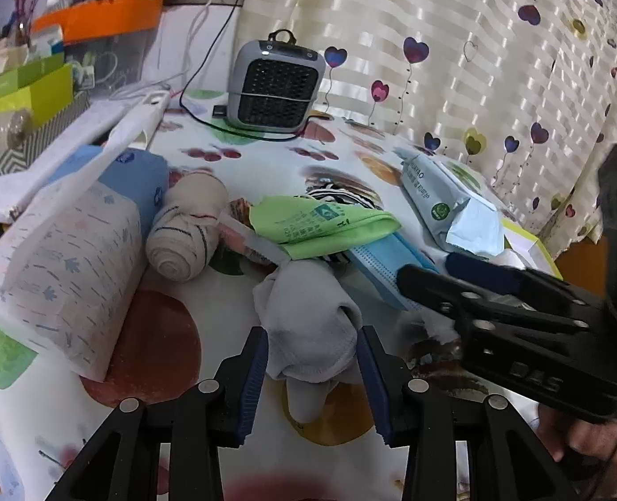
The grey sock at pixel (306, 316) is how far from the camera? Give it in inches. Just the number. 5.1
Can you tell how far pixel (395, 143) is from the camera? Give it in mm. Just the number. 516
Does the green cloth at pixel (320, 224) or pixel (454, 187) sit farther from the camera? pixel (454, 187)
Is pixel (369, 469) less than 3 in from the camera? no
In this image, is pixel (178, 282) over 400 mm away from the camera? no
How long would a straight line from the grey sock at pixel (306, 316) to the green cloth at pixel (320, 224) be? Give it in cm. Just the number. 6.3
